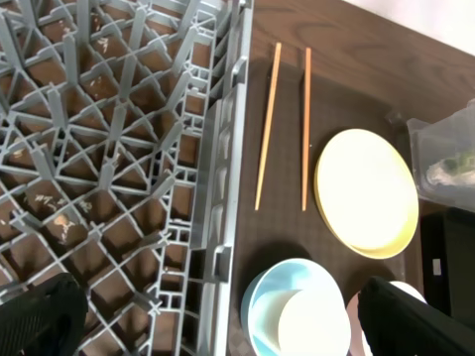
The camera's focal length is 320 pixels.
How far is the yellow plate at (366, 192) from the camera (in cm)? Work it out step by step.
Physical size ≈ 18.4 cm
Opposite edges: (337, 135), (396, 254)
Size in pixels = √((396 − 337)² + (254 − 135)²) = 133 px
Depth = focal length × physical size / size in pixels = 320 × 18.4 / 133 = 44.3 cm
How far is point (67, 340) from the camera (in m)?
0.090
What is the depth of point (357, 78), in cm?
52.9
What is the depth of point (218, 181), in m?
0.313
